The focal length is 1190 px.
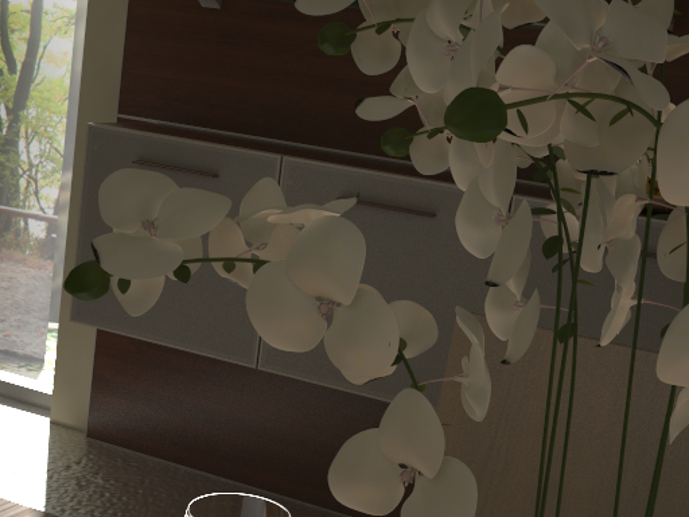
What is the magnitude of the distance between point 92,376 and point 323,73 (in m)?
1.25

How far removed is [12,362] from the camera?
4.14 m

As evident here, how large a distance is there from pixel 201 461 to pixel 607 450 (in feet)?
8.05

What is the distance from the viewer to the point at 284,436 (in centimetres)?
353

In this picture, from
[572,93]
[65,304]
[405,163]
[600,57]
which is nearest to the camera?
[600,57]

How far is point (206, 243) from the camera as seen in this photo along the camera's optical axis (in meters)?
3.18

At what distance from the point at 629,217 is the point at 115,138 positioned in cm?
302

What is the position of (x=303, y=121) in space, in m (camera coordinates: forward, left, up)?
(3.40, 0.12, 0.39)

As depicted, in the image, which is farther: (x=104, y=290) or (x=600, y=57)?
(x=104, y=290)

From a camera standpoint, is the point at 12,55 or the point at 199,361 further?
the point at 12,55

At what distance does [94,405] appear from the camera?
3809 mm

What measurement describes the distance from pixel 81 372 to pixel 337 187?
1323mm

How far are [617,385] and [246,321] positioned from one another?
1.88 meters

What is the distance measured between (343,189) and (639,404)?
171cm

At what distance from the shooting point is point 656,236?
268 centimetres

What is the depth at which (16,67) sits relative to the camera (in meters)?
4.01

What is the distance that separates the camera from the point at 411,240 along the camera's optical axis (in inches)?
115

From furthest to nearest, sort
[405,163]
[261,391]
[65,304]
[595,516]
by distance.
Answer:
[65,304] → [261,391] → [405,163] → [595,516]

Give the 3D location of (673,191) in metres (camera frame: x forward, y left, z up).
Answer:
(0.30, -0.08, 0.02)

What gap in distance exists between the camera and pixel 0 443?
145 inches

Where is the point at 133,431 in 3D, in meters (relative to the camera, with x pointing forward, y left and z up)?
(3.75, 0.66, -0.55)

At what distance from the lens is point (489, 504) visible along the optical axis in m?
1.39
